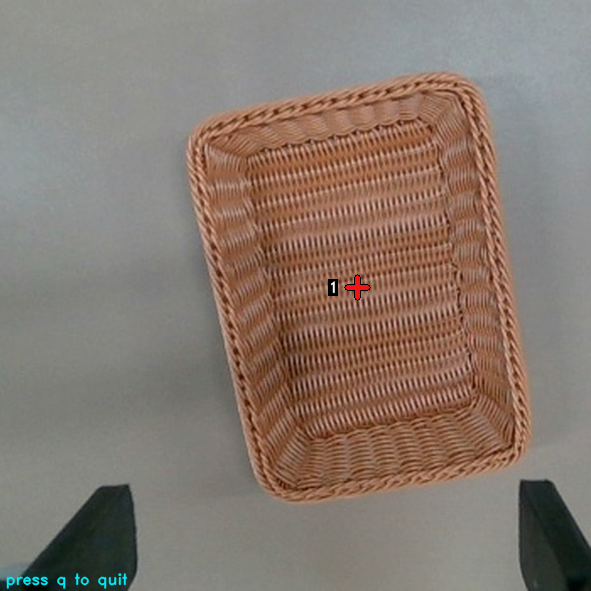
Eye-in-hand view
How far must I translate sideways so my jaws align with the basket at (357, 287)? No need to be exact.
right by 3 mm

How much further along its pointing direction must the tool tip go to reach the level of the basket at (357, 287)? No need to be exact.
437 mm

